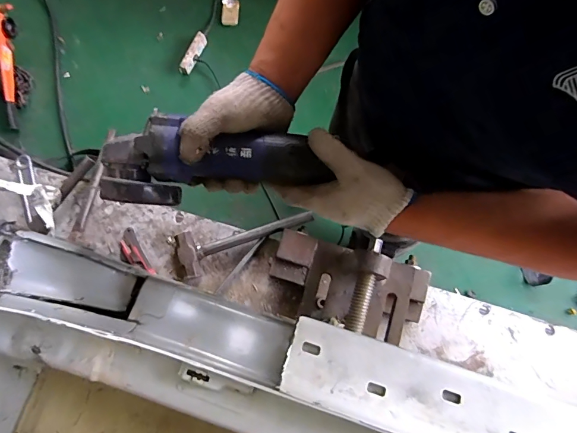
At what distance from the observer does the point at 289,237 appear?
0.850 meters

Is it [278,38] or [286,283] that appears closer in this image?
[278,38]

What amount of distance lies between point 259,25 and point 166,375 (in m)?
1.565

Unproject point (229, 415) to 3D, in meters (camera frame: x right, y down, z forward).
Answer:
(-0.063, 0.210, 0.407)

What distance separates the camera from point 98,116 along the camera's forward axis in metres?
1.521

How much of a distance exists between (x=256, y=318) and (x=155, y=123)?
24.1cm

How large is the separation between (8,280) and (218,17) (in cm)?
148.7

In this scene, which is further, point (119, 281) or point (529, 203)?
point (119, 281)

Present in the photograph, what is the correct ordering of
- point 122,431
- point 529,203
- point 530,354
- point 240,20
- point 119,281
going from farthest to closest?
point 240,20 → point 530,354 → point 122,431 → point 119,281 → point 529,203

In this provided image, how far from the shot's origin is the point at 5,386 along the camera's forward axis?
0.499 m

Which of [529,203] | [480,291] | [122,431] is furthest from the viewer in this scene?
[480,291]

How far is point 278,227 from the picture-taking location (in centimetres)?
87.4

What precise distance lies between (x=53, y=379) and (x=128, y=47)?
1495 millimetres

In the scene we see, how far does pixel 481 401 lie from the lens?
1.337ft

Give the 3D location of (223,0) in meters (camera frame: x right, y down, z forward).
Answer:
(-0.270, -0.891, 1.580)

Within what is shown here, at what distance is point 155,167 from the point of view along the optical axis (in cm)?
40.6

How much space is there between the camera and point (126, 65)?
5.203 feet

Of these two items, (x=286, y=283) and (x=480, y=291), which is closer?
(x=286, y=283)

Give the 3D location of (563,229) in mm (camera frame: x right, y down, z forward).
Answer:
(275, 13, 380)

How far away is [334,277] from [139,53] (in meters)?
1.438

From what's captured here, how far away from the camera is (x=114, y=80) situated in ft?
5.118

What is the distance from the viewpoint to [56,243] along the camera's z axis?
1.391 ft

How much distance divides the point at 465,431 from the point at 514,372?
1.829 ft
